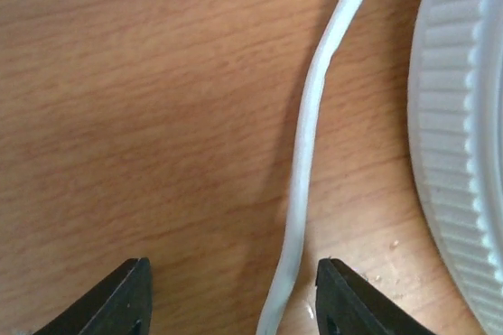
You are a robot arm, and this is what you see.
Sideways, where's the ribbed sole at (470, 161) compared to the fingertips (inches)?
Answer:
right by 2.2 inches
